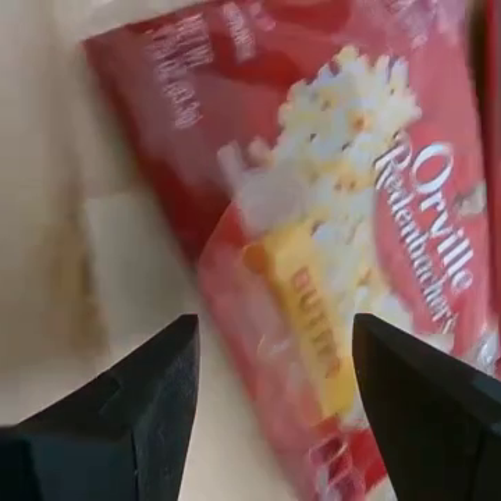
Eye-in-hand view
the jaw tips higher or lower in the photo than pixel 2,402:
higher
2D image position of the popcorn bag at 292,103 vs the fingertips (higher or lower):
higher
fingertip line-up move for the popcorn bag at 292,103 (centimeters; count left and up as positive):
[-0.2, 5.2]
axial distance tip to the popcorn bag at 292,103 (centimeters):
1.0
